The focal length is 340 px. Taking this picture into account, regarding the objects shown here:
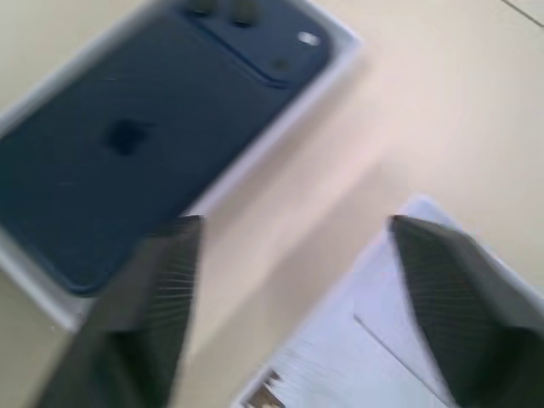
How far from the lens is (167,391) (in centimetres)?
6.9

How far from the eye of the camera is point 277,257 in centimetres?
15.7

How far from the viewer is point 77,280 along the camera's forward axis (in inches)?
4.94

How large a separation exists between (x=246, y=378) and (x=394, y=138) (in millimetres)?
136

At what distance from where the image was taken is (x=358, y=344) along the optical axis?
0.145 m

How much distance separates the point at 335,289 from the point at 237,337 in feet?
0.159

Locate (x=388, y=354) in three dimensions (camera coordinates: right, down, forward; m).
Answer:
(0.052, 0.066, 0.145)

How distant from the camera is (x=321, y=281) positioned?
155 millimetres

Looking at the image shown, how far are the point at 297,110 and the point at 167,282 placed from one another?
120 millimetres

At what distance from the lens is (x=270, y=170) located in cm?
16.8

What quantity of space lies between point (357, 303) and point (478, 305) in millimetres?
92

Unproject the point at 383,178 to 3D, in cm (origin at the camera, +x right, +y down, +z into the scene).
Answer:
(5.9, -1.3, 16.9)

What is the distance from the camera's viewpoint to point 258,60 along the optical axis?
15.8 centimetres

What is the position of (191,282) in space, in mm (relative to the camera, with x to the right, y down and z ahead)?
(-20, 20, 86)

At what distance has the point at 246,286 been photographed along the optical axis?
15.3 centimetres

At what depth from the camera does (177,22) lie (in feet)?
0.528

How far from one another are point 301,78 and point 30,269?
0.146 m

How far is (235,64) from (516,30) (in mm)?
174
